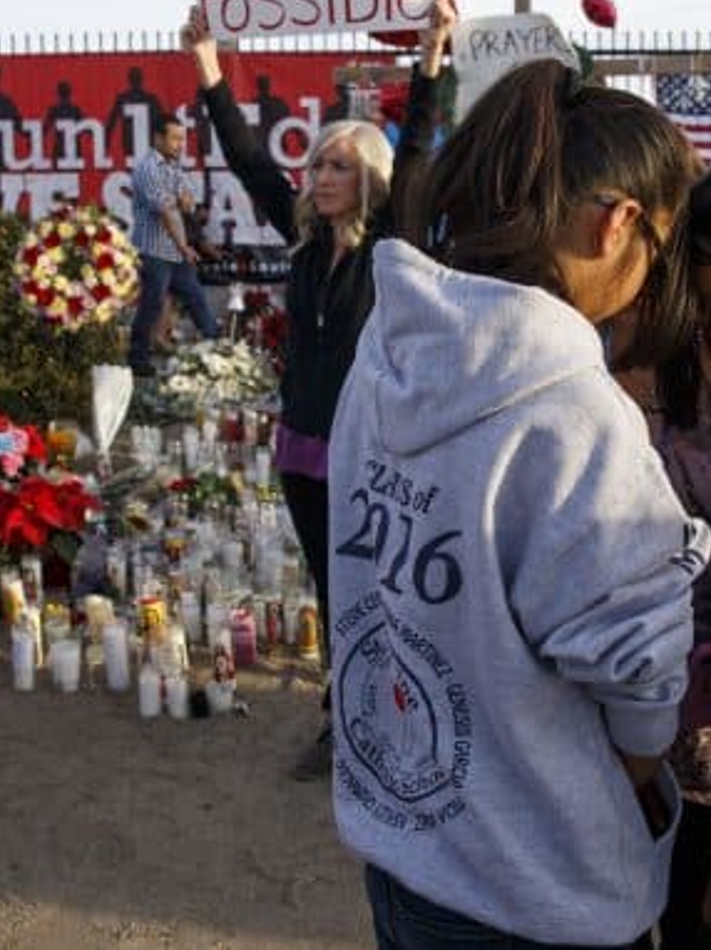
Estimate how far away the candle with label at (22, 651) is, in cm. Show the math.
Edge pixels: (22, 619), (24, 692)
Physical size: about 22.9 cm
Apparent size = sqrt((24 - 22)^2 + (692 - 619)^2) = 73 px
Focal length: about 1430 px
Depth = focal length * physical size / apparent size = 1430 * 22.9 / 73 = 448.6 cm
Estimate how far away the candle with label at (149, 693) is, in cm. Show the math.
Edge pixels: (149, 662), (149, 718)
Physical size: about 17.2 cm
Apparent size = 718 - 662 = 56 px
Depth = focal length * physical size / apparent size = 1430 * 17.2 / 56 = 439.2 cm
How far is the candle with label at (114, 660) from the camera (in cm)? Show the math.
Edge pixels: (114, 619), (119, 693)
Physical size: about 23.5 cm
Apparent size = sqrt((119 - 114)^2 + (693 - 619)^2) = 74 px
Depth = focal length * physical size / apparent size = 1430 * 23.5 / 74 = 454.1 cm
